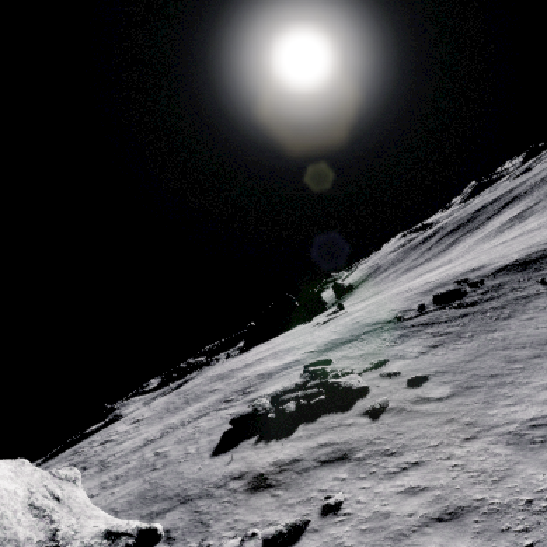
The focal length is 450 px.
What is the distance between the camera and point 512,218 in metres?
69.3

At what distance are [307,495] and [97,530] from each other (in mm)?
4046

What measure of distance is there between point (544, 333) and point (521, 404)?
5.66m

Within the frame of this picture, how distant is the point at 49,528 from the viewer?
835 centimetres

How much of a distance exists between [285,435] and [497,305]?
12.4 metres

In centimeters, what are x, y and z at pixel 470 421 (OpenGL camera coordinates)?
(473, -347, -1079)

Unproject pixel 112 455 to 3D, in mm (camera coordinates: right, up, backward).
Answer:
(-7562, -8576, -24381)

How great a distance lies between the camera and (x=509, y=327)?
17.0 m

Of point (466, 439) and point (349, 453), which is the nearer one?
point (466, 439)

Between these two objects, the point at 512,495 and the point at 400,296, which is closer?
the point at 512,495

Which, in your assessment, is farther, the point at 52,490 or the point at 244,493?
the point at 244,493

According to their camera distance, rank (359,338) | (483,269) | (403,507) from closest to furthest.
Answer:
(403,507)
(359,338)
(483,269)

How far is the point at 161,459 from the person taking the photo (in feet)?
56.6

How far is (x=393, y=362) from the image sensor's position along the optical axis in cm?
1794

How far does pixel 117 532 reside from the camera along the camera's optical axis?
8.38 metres

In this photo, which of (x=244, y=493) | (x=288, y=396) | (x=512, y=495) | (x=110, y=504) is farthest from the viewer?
(x=288, y=396)

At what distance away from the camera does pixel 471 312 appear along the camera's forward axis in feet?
69.4

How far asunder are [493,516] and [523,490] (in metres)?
0.79

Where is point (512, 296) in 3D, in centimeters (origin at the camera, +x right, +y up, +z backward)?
(1172, -112, -2108)

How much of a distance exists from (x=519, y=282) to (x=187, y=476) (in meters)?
18.6

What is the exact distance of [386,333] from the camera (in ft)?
77.4

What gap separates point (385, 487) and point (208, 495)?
4.87 meters

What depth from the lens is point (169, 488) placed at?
45.2 ft
